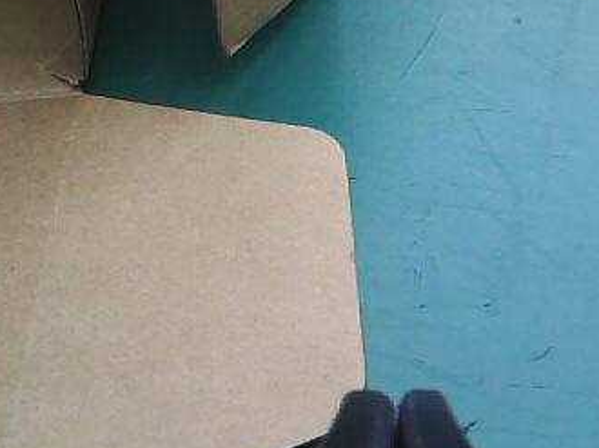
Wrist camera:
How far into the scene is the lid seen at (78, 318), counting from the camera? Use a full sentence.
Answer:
In this image, the depth of the lid seen at (78, 318) is roughly 28.4 cm.
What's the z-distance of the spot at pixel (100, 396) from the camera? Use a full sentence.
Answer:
Measured from the camera, the spot at pixel (100, 396) is 26.7 cm away.
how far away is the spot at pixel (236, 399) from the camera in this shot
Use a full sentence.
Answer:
From where the picture was taken, the spot at pixel (236, 399) is about 26.2 cm away.
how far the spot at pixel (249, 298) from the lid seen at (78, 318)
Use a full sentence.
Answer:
As the crow flies, the spot at pixel (249, 298) to the lid seen at (78, 318) is 5.2 cm.
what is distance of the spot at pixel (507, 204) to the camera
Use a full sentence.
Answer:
The spot at pixel (507, 204) has a depth from the camera of 29.8 cm.
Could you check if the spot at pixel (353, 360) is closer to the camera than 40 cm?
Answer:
yes
